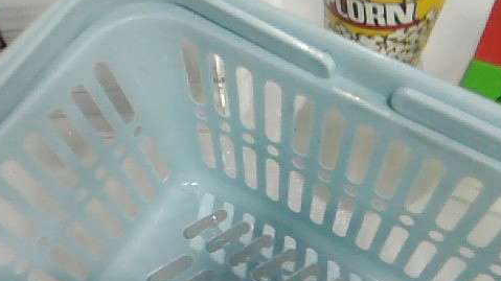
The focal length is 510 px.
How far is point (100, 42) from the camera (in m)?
0.276
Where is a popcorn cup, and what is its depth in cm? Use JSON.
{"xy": [383, 8], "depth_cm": 36.8}
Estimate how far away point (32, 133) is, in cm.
26.4
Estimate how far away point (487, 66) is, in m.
0.355
